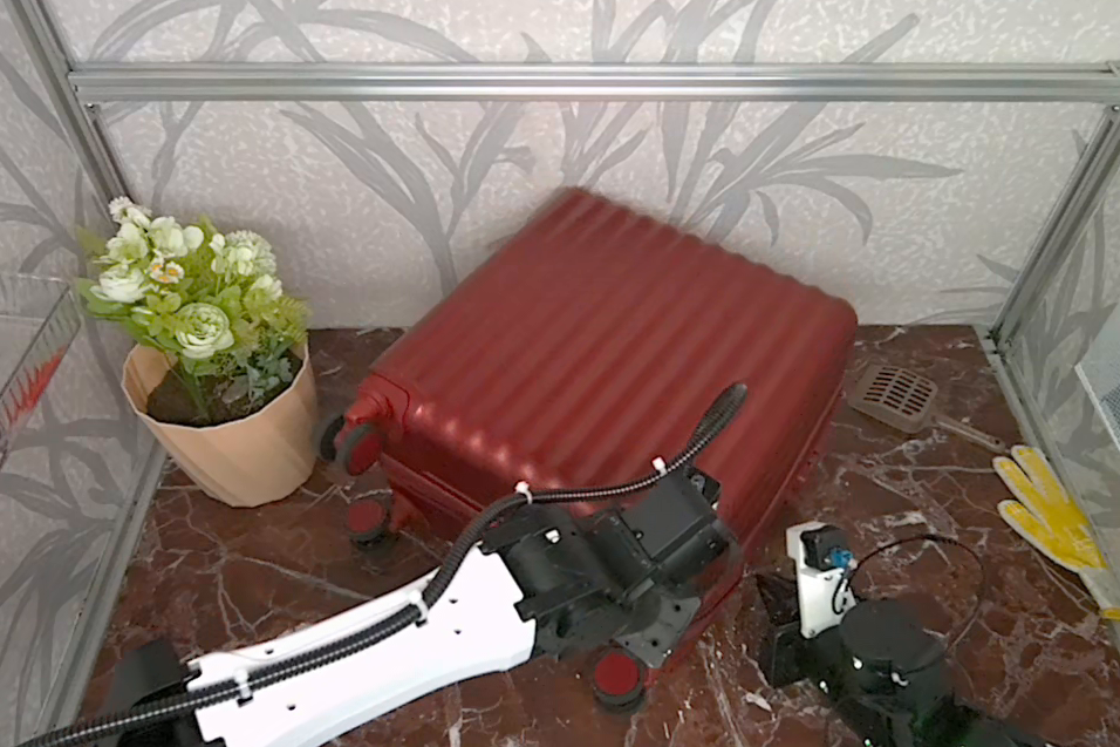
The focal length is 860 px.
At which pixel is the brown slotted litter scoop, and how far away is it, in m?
(899, 398), 1.128 m
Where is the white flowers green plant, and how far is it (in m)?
(233, 331), 0.871 m
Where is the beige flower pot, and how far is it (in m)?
(240, 430), 0.912 m
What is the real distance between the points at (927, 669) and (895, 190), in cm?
70.9
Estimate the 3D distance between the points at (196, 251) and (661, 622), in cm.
60.6
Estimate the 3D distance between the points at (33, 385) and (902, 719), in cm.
75.0
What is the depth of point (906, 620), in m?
0.630
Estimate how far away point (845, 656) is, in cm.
64.1
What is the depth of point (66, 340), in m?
0.799
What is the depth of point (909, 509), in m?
1.043
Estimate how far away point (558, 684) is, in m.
0.912
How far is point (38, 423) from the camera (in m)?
0.950
